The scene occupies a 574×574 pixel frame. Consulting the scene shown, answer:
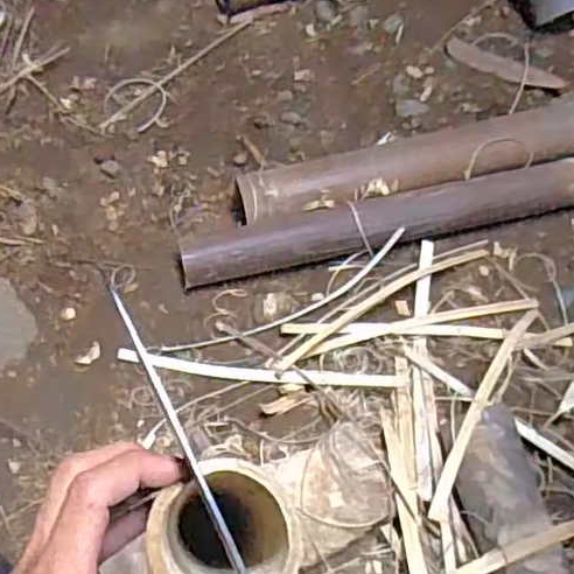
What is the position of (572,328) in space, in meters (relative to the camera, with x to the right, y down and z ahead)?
(0.330, 0.051, 0.874)

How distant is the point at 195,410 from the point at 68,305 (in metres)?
0.22

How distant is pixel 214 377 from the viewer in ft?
2.73

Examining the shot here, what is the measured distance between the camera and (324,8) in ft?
3.92

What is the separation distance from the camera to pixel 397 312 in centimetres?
87.5

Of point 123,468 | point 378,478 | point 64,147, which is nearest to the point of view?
point 123,468

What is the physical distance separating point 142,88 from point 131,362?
46.3 cm

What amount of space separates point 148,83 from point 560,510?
804mm

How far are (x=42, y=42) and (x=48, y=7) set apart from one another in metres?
0.09

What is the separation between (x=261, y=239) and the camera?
86.7 cm

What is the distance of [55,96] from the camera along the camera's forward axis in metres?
1.08

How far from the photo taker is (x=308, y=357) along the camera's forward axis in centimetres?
83.2

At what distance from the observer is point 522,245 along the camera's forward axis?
95.7cm

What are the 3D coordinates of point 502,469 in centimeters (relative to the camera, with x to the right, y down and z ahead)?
(20.7, 17.9, 71.1)

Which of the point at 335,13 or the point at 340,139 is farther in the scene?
the point at 335,13

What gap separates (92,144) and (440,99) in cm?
50.0

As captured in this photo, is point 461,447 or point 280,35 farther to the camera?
point 280,35

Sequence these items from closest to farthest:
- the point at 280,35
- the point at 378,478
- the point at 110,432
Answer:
the point at 378,478, the point at 110,432, the point at 280,35

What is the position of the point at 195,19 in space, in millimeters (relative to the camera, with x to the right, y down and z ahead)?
(-150, -425, 1188)

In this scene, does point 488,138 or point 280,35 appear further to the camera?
point 280,35

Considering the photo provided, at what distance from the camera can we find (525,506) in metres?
0.70

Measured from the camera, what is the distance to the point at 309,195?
913mm

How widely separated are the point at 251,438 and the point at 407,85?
593 millimetres
